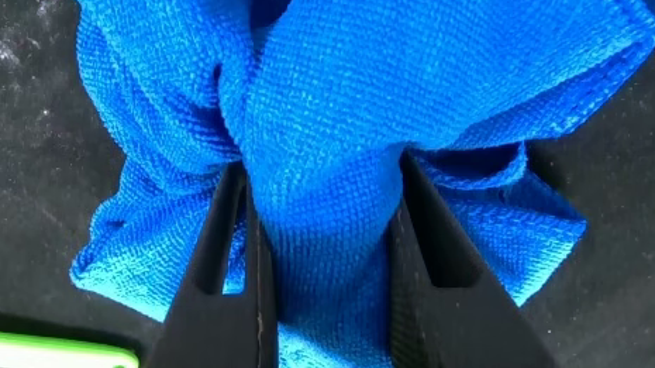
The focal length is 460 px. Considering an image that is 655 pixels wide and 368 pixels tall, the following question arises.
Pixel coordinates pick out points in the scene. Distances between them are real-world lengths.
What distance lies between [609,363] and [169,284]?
180 mm

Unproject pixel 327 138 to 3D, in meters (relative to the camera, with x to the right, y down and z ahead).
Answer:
(0.000, -0.008, 0.078)

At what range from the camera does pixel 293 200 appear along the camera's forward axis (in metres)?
0.084

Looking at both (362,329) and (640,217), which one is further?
(640,217)

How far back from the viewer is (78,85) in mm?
119

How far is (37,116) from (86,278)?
4.9 cm

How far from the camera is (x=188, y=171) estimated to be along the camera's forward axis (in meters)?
0.107

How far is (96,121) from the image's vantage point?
125 millimetres

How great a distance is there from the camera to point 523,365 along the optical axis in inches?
2.76

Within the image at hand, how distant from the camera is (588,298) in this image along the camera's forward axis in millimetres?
178

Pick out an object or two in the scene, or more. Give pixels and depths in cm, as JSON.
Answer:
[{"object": "bunched blue cloth", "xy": [428, 41], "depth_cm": 7.5}]

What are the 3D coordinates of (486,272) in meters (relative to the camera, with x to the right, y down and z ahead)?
(0.027, 0.015, 0.083)

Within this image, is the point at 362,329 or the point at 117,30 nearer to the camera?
the point at 117,30

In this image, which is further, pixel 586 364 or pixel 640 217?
pixel 586 364

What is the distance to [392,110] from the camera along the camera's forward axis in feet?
0.255

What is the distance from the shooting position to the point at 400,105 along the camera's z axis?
0.255ft

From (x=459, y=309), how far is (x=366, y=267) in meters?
0.022
